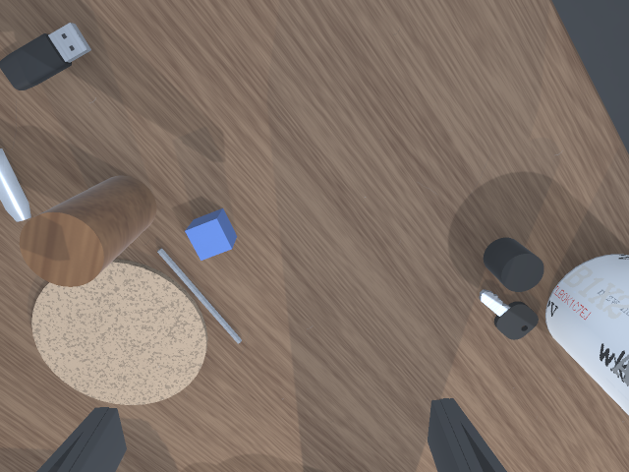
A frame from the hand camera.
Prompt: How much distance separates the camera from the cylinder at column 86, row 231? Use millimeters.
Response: Depth: 154 millimeters.

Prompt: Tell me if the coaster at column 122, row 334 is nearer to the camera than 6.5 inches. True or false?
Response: false

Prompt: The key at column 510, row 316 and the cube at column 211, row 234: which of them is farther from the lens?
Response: The key.

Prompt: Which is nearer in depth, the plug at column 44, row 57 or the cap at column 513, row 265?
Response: The plug is nearer the lens.

